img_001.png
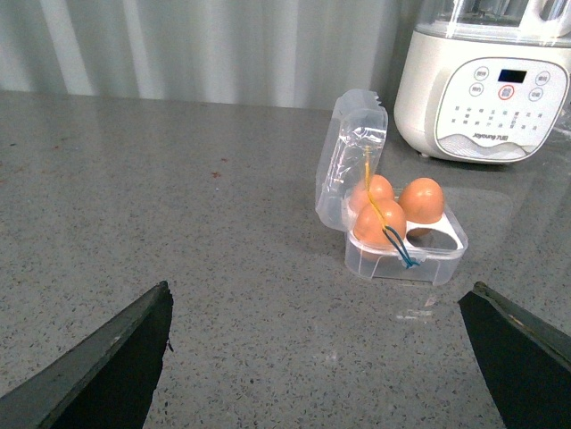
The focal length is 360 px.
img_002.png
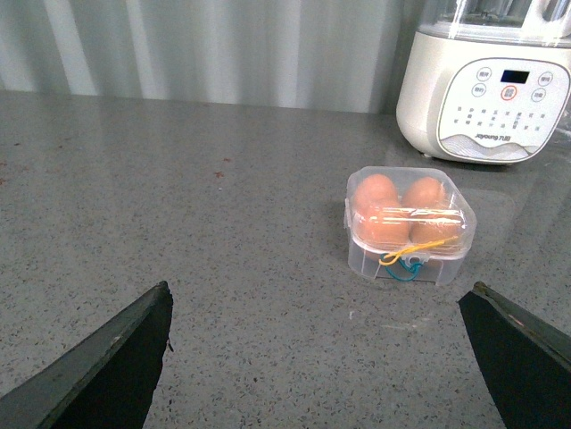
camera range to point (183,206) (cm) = 38.9
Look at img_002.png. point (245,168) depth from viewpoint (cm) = 48.0
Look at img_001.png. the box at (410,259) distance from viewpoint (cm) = 27.3
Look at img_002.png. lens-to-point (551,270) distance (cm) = 32.2
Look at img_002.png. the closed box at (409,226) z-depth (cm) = 28.5
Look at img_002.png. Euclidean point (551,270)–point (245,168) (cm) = 35.5
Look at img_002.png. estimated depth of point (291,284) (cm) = 29.1
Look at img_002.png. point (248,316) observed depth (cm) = 26.1
